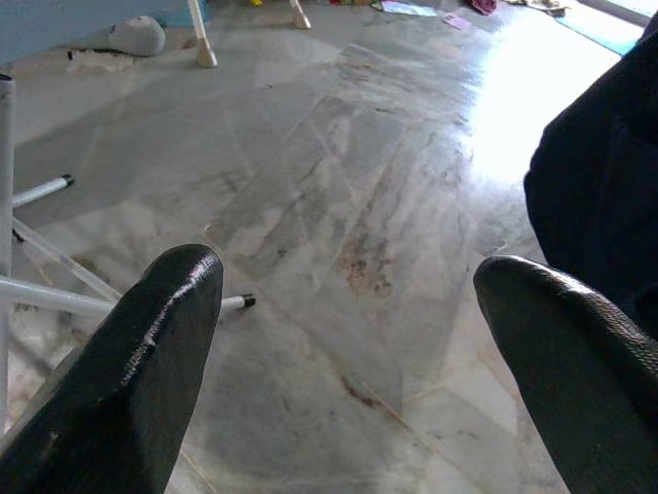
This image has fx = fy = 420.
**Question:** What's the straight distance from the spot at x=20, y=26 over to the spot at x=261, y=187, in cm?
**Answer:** I get 92.8 cm.

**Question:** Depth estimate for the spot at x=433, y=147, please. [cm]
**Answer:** About 135.5 cm.

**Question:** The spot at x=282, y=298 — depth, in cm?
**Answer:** It's about 90.2 cm away.

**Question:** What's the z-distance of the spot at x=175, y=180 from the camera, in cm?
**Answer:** 105.4 cm from the camera.

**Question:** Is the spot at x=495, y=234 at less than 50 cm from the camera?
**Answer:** no

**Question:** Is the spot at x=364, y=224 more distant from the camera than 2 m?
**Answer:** no

